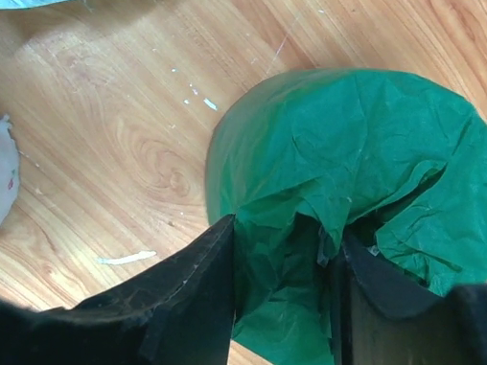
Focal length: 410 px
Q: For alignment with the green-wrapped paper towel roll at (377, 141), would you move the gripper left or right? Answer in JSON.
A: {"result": "right"}
